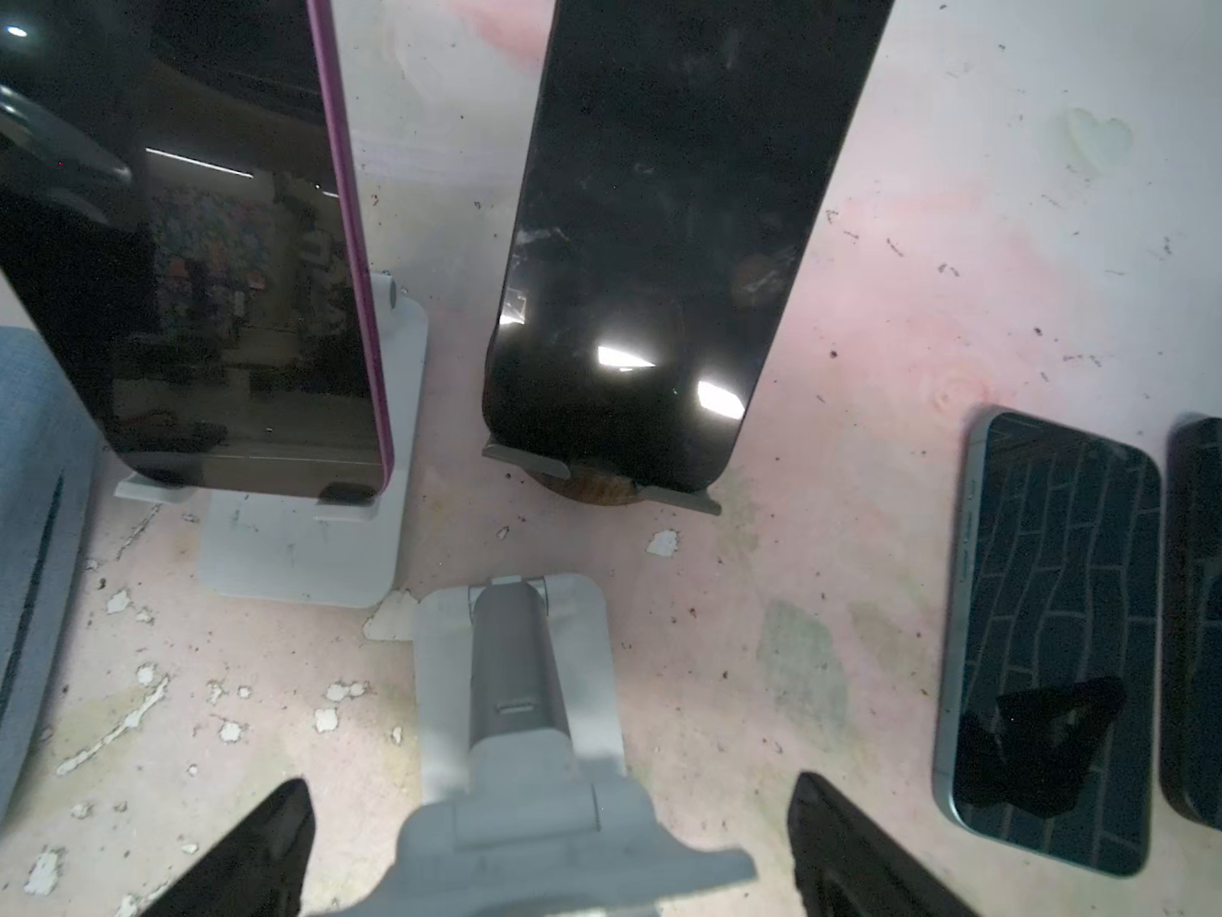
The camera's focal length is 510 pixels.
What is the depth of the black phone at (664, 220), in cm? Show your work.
Real size ≈ 7.0 cm
Edge pixels: (522, 189), (802, 250)
Size in pixels = sqrt((802 - 522)^2 + (250 - 189)^2) = 287 px
Depth = focal length * real size / size in pixels = 510 * 7.0 / 287 = 12.4 cm
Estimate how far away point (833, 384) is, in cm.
21.3
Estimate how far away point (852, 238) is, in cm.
22.8
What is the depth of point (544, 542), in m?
0.191
